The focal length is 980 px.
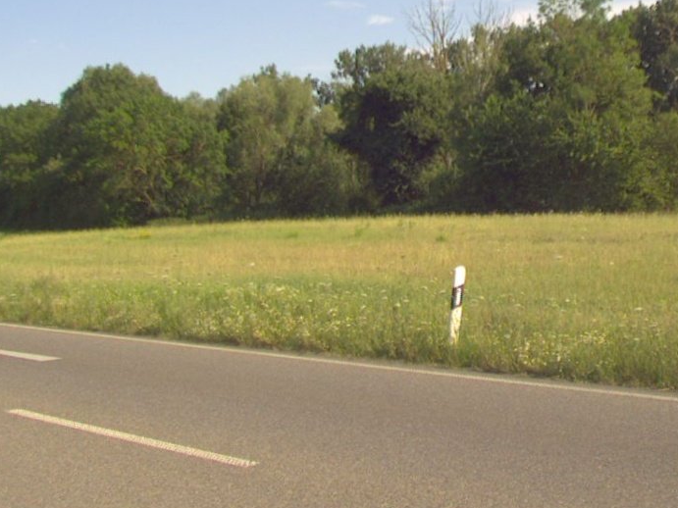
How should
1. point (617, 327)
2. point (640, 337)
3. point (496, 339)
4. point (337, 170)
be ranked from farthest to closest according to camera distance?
1. point (337, 170)
2. point (496, 339)
3. point (617, 327)
4. point (640, 337)

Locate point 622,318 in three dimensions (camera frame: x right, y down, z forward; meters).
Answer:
(3.27, 0.72, 11.03)

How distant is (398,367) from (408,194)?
225 feet

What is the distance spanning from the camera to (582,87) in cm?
5432

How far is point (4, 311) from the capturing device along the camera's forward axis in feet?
59.4

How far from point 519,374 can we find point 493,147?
51.1 m

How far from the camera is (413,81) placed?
77561 mm

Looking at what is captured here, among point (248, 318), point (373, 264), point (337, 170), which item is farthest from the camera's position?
point (337, 170)

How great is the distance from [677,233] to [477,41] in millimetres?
47969

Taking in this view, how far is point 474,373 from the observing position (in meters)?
9.80

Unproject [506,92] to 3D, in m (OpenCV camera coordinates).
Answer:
(11.16, -10.37, 63.66)

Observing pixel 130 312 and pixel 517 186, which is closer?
pixel 130 312

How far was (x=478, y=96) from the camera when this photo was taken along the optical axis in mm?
69274

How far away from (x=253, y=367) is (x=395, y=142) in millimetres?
66347

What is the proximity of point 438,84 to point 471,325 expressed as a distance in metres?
67.9

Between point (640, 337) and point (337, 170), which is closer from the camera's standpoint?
point (640, 337)

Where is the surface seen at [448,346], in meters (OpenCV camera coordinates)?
(1.22, 0.98, 10.61)

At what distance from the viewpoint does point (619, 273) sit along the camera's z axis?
15.0 meters

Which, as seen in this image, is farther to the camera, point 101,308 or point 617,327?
point 101,308

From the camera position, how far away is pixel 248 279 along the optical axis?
1728 centimetres

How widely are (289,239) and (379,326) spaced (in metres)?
17.4

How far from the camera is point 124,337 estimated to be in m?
14.3

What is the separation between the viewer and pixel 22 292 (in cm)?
1947
